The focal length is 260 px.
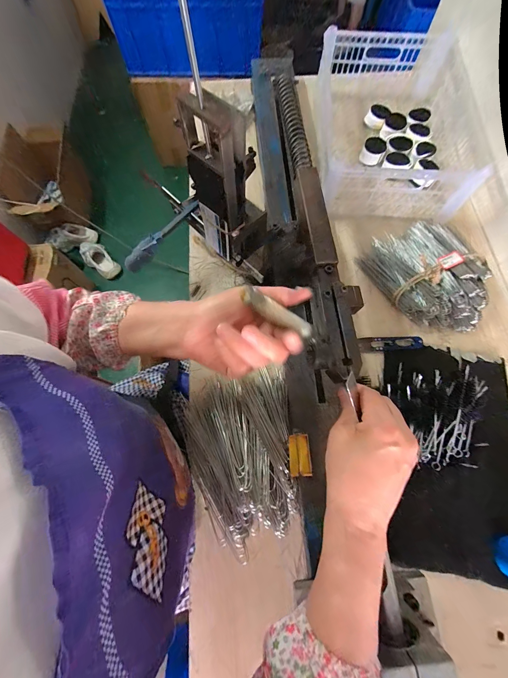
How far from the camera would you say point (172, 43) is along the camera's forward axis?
3.651 feet

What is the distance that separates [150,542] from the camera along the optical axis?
0.210 metres

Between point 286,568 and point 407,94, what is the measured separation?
0.971 m

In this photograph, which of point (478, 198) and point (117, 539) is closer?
point (117, 539)

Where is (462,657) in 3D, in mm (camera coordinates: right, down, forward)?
(254, 388, 315)

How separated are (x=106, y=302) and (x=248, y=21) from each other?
1236mm

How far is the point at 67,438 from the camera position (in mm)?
175

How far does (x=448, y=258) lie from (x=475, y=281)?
5.9 centimetres

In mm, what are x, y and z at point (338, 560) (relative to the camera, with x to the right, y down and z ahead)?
(62, 161, 188)

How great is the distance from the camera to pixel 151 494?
0.238m

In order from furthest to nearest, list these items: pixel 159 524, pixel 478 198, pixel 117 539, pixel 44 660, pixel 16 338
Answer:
pixel 478 198 > pixel 159 524 > pixel 16 338 > pixel 117 539 > pixel 44 660

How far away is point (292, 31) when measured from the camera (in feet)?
5.144

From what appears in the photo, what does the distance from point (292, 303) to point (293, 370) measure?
6.81 inches

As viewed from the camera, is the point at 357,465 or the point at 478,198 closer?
the point at 357,465

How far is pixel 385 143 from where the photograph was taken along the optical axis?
54.0cm

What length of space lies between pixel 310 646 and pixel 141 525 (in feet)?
0.487

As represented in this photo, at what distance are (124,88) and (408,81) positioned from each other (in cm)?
139.1

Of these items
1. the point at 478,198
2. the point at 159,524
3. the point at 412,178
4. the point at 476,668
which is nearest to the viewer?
the point at 159,524

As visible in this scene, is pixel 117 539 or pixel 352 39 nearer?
pixel 117 539

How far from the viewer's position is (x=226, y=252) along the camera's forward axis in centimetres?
41.4

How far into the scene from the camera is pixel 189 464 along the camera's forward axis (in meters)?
0.385

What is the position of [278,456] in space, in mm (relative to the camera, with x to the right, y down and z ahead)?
(35, 167, 367)

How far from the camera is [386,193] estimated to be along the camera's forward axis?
47.6cm
